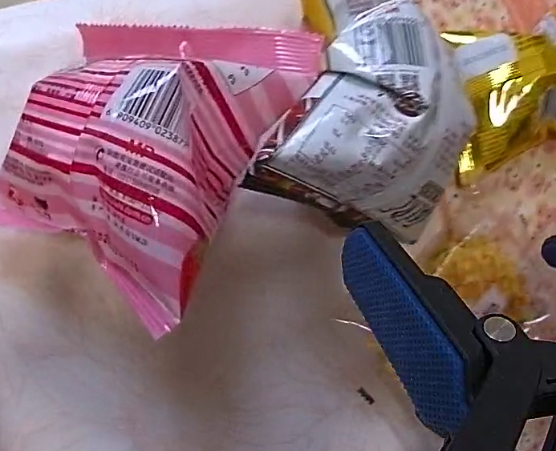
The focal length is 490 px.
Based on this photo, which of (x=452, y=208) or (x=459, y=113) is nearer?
(x=459, y=113)

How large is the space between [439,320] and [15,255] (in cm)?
20.0

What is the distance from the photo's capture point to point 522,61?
0.253 m

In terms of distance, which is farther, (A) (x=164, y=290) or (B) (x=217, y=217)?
(B) (x=217, y=217)

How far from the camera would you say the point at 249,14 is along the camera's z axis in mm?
258

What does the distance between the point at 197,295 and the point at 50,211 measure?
0.085 meters

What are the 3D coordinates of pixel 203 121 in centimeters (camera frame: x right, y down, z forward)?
(-2.6, -3.6, 16.7)

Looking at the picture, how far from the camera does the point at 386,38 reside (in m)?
0.184

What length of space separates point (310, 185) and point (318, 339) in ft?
0.307

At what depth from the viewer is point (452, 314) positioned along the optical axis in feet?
0.293

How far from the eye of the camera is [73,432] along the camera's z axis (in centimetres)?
21.4

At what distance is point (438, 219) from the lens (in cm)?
26.6

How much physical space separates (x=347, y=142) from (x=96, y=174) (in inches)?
3.48

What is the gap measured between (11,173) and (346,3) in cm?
15.6

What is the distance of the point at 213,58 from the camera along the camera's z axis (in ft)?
0.595

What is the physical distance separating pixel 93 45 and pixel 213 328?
0.497ft

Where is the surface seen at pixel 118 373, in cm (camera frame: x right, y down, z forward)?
(-7.0, 7.4, 22.3)

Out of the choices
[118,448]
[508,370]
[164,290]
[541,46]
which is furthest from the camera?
[541,46]

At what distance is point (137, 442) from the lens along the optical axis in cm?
22.1

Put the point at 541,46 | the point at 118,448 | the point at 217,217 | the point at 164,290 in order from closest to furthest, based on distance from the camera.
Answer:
the point at 164,290 < the point at 217,217 < the point at 118,448 < the point at 541,46

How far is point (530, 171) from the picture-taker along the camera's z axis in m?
0.289

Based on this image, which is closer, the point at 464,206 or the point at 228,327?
the point at 228,327

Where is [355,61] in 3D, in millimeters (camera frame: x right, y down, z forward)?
(32, -61, 183)
